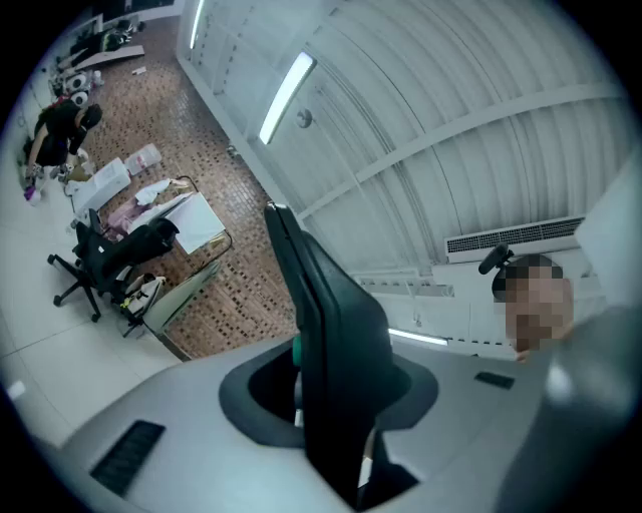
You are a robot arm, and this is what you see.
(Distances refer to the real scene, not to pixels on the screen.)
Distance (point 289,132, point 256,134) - 0.83 m
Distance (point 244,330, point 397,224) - 2.42 m
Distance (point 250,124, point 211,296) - 2.57 m
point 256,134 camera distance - 2.06 m
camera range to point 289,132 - 1.75 m
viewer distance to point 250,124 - 1.76 m
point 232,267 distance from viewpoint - 1.85 m
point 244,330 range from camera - 1.83 m
